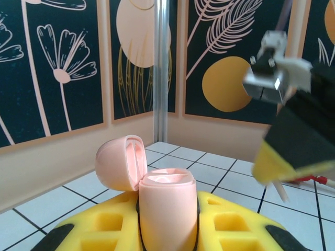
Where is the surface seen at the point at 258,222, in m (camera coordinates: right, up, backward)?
(0.029, -0.030, -0.065)

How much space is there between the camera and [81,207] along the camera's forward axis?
402mm

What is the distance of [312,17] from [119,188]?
67.4 centimetres

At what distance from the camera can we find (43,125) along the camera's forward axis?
0.46 meters

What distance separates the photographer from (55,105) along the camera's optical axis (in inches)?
18.83

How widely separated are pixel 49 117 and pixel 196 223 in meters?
0.49

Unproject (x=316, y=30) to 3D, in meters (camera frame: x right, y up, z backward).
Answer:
(0.388, 0.250, -0.533)

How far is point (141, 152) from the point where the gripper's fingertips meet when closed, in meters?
0.03

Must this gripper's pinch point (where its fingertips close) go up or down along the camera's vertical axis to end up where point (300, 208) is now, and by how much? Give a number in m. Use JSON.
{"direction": "down", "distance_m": 0.130}

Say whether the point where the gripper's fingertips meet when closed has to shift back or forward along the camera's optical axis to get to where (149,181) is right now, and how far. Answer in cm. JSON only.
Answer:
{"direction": "back", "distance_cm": 2.2}

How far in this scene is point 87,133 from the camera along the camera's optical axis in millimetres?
564

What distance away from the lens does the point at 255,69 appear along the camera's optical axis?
216 millimetres

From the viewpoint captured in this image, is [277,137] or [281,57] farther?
[281,57]

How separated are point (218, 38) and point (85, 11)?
40.2 cm

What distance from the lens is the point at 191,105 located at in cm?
76.9

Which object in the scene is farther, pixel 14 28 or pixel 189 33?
pixel 189 33

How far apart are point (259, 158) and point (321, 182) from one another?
16.17 inches

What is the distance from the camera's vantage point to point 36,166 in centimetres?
45.8

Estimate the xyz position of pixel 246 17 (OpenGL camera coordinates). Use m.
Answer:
(0.238, 0.326, -0.612)

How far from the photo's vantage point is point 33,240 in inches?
12.61

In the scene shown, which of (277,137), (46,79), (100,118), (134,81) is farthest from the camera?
(134,81)

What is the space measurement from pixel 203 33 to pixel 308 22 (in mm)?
294

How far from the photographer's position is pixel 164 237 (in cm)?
6.2

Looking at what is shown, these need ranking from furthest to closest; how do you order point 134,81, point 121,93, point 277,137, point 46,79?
point 134,81 → point 121,93 → point 46,79 → point 277,137

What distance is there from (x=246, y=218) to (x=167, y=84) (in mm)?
753

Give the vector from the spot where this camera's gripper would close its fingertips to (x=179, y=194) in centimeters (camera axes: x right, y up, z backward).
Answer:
(0.3, 1.3, 2.8)

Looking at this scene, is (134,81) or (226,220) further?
(134,81)
